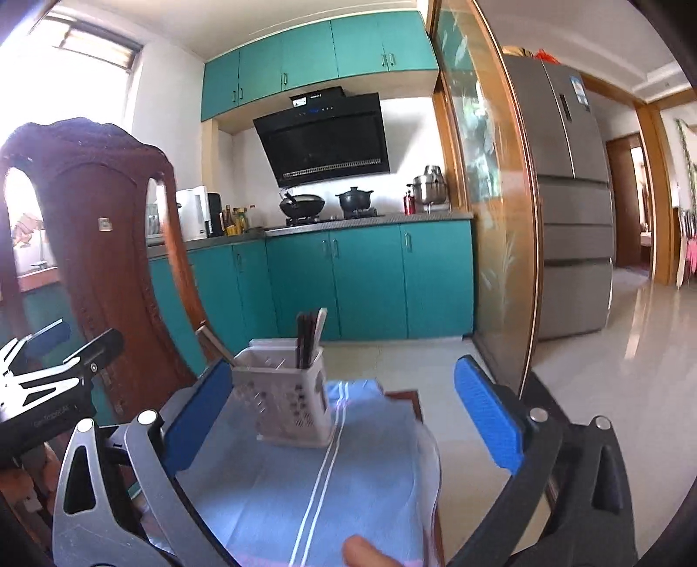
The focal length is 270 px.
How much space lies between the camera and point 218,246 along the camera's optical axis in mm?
1154

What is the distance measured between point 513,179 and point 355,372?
1177mm

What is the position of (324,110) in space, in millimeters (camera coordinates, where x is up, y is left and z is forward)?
(1146, 137, 1525)

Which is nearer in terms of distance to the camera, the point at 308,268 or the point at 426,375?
the point at 426,375

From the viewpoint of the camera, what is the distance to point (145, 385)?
303 mm

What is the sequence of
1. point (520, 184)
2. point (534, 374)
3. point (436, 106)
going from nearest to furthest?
point (520, 184) → point (534, 374) → point (436, 106)

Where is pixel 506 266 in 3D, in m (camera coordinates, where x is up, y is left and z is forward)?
(0.069, -0.685, 0.991)

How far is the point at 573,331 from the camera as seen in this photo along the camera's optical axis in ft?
3.944

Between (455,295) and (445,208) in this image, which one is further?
(445,208)

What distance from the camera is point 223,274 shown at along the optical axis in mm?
1188

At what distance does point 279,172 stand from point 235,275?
102.2cm

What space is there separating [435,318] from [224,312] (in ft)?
3.864

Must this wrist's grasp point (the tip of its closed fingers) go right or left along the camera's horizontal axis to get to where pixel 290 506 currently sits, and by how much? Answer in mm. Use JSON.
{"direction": "left", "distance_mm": 71}

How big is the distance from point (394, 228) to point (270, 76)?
142.7 centimetres

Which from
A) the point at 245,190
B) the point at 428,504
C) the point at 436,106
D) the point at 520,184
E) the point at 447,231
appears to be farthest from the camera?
the point at 245,190

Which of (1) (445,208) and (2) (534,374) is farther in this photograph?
(1) (445,208)

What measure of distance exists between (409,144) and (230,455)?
6.922 ft

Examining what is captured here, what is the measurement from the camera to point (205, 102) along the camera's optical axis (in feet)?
5.152

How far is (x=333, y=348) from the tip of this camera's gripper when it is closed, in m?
1.589

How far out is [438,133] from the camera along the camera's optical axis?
5.780ft

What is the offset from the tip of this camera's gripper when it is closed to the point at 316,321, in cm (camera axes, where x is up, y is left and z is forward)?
(-0.6, 3.3, 16.4)

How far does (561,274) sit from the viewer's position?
3.818 feet

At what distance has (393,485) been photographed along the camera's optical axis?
27.5 centimetres

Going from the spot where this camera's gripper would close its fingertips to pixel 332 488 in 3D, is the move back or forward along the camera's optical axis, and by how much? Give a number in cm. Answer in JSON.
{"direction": "forward", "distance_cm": 15.4}

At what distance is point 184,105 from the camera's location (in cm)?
141.4

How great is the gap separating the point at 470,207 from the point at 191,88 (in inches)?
88.18

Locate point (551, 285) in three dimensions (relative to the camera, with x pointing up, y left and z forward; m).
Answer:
(-0.019, -1.171, 1.193)
